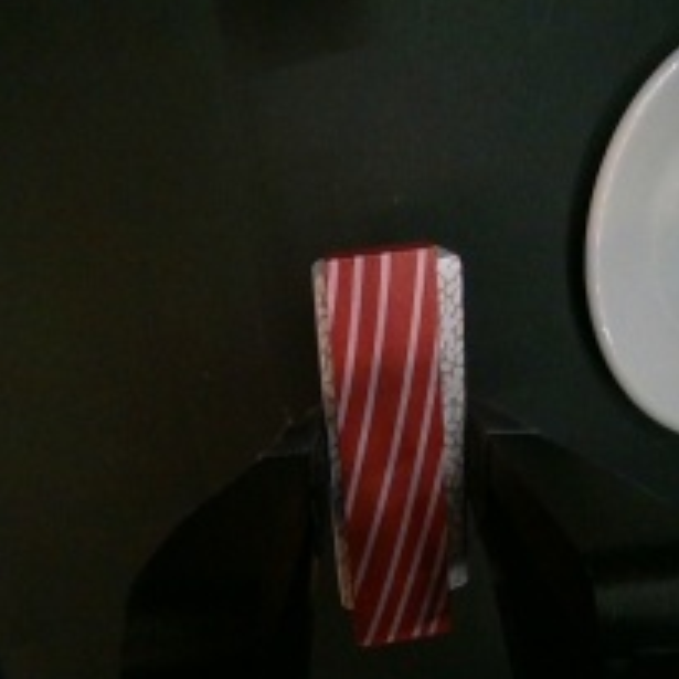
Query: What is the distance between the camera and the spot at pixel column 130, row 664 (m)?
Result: 0.071
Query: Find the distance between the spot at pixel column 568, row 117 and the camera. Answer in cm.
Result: 17.5
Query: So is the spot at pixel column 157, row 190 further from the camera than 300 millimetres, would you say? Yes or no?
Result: No.
